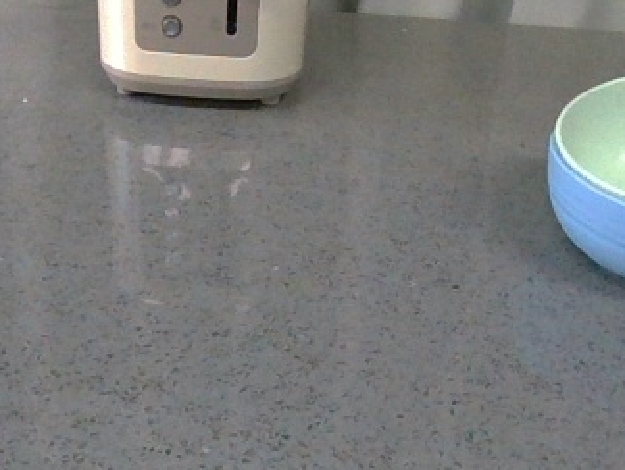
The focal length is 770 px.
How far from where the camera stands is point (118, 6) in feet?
1.684

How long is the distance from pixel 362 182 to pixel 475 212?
0.232 feet

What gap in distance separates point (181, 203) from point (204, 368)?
14.4cm

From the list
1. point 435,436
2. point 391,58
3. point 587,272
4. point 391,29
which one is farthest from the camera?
point 391,29

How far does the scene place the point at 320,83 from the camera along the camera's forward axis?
0.621 m

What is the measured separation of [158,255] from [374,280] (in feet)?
0.362

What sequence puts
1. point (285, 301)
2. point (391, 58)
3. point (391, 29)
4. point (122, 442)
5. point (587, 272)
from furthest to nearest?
point (391, 29), point (391, 58), point (587, 272), point (285, 301), point (122, 442)

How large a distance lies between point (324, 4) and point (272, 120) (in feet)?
0.999

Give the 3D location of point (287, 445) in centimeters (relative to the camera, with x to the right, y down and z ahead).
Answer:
(-1.0, 8.0, 29.0)

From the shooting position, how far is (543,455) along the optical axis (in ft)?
0.986

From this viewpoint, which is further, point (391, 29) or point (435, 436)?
point (391, 29)

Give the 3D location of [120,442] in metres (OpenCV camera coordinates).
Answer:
(-0.072, 0.078, 0.282)

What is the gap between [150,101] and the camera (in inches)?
22.26

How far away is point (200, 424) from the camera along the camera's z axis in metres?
0.294

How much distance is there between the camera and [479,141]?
55.0 cm

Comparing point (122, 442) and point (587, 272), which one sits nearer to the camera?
point (122, 442)

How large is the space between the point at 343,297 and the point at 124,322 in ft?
0.347

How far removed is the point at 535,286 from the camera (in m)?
0.398

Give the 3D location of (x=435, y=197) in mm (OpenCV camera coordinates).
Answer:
(73, -22, 471)

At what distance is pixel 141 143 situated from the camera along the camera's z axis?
19.86 inches

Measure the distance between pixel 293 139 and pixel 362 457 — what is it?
0.281 meters

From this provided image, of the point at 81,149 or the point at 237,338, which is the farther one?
the point at 81,149

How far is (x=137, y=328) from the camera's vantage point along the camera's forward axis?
34.1 cm
